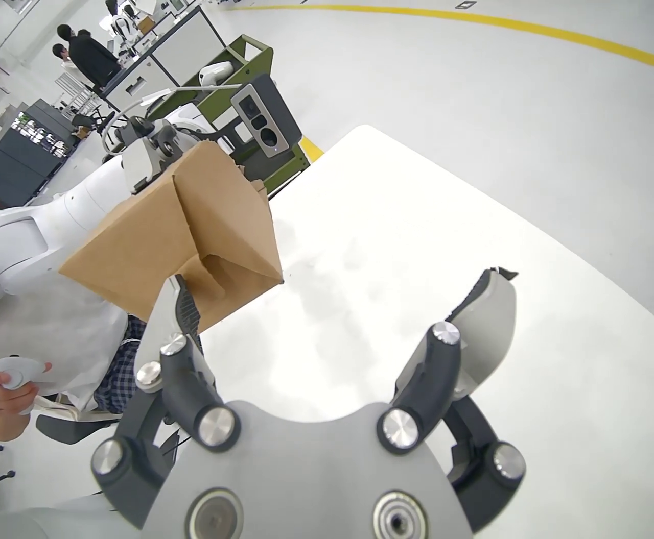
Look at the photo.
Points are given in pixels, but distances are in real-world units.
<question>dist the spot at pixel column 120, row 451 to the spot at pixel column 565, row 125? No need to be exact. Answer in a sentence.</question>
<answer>A string stretched from the spot at pixel column 120, row 451 to the spot at pixel column 565, row 125 would measure 153 centimetres.</answer>
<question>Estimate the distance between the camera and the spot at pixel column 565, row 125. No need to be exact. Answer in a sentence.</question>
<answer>The distance between the lens and the spot at pixel column 565, row 125 is 92 centimetres.</answer>
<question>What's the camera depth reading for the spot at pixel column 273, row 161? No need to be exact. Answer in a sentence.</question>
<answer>From where the picture was taken, the spot at pixel column 273, row 161 is about 100 centimetres away.</answer>
